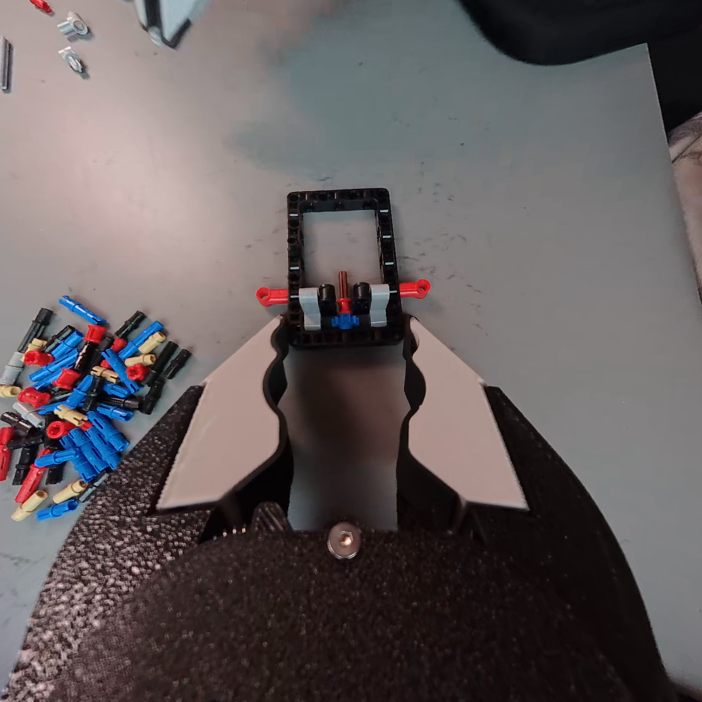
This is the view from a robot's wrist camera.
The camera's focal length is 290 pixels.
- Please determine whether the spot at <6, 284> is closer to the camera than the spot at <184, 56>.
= Yes.
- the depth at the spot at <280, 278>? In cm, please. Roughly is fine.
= 16
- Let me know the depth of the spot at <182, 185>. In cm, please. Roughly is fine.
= 17
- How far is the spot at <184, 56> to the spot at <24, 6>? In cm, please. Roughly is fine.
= 12
